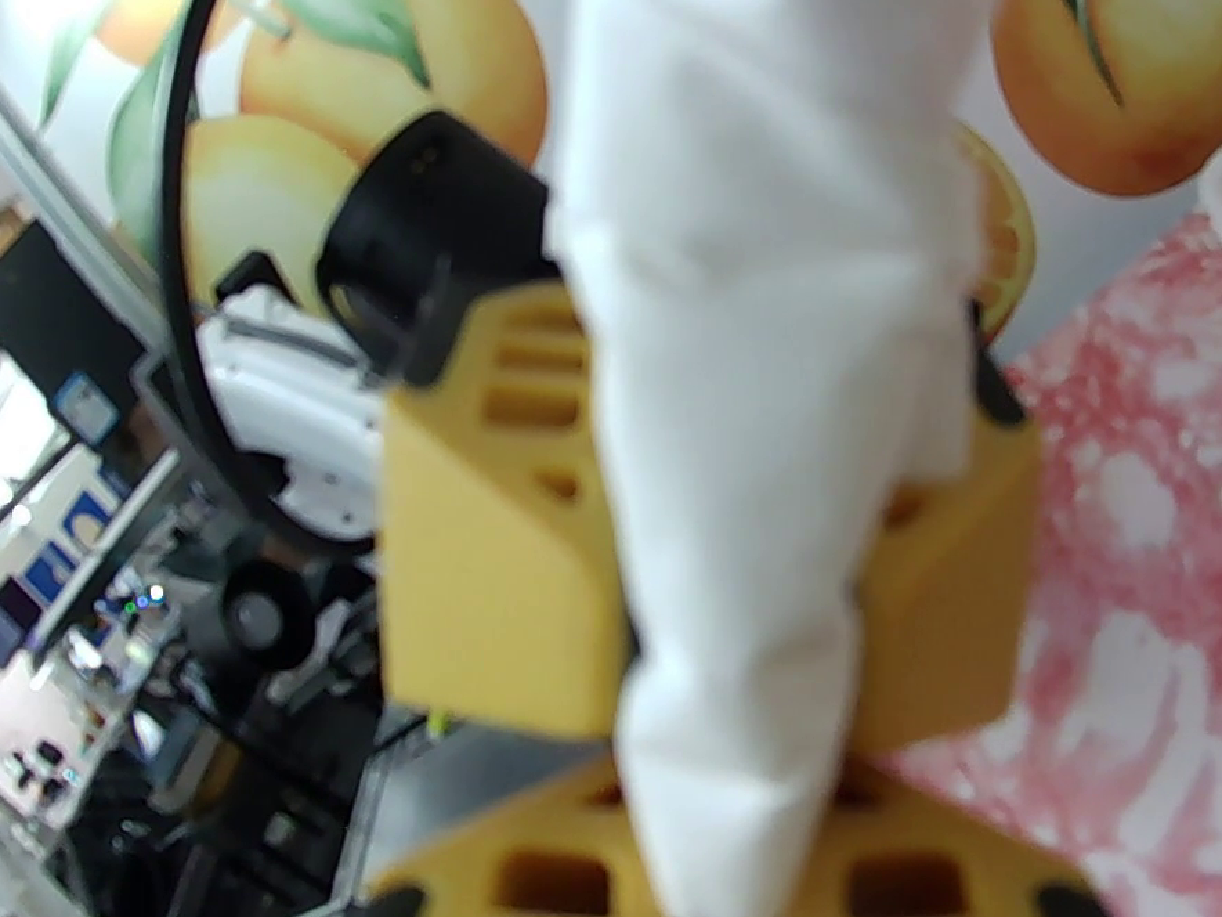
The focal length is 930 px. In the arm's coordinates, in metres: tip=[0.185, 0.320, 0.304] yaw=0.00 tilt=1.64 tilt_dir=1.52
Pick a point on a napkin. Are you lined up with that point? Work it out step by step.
Napkin: pixel (755, 227)
Spot straight below the gripper: (761, 802)
Offset right in the image ≈ 0.040 m
Offset up in the image ≈ -0.013 m, ignoring height (the point only appears above the landing spot because of the viewpoint)
Image right, in the arm's axes = (cos(yaw), sin(yaw)) = (cos(0.00), sin(0.00)) = (1.000, 0.000)
Image up, in the arm's axes = (-sin(yaw), cos(yaw)) = (0.000, 1.000)
Move = offset right × image right + offset up × image up = 0.040 × (1.000, 0.000) + (-0.013) × (0.000, 1.000) = (0.040, -0.013) m
New position = tip + move = (0.185, 0.320) + (0.040, -0.013) = (0.225, 0.307) m
Length of the move = √(0.040² + (-0.013)²) = 0.042 m
Lined up (within 0.02 m)? 0.042 ≥ 0.02, so no
